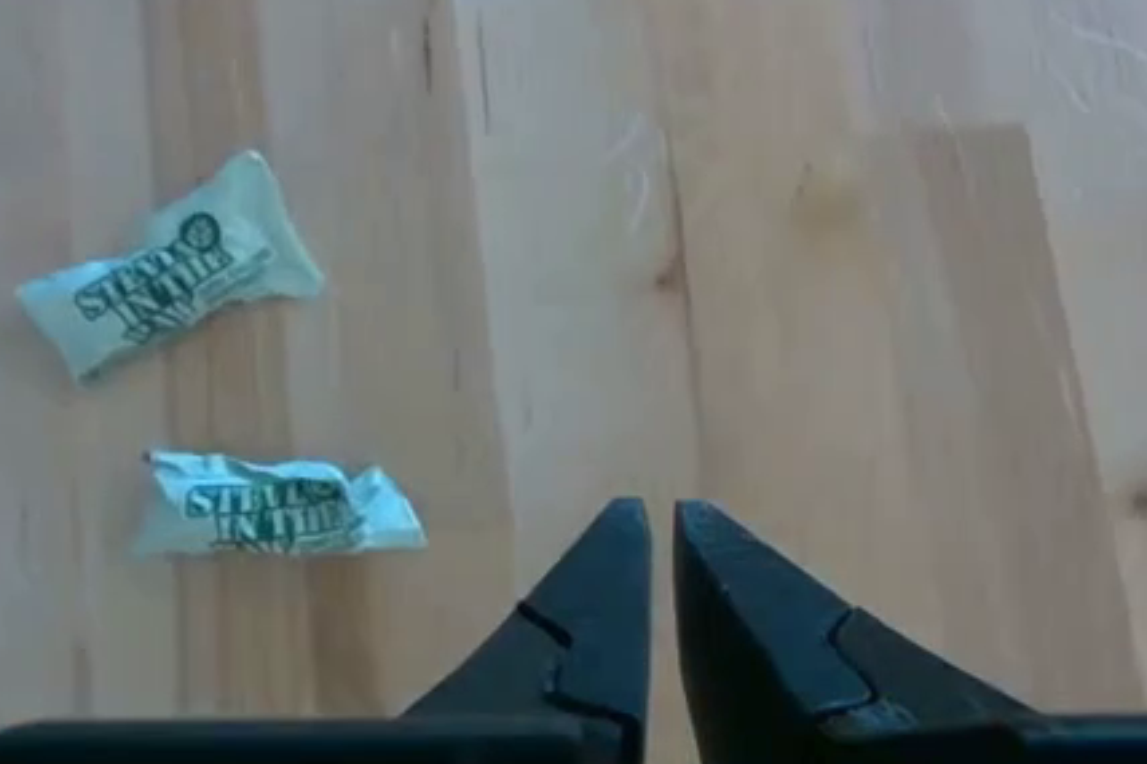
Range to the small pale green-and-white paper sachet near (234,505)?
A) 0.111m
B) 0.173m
B
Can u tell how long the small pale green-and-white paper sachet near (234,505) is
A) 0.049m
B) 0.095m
A
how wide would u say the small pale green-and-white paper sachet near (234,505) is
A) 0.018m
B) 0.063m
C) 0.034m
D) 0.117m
A
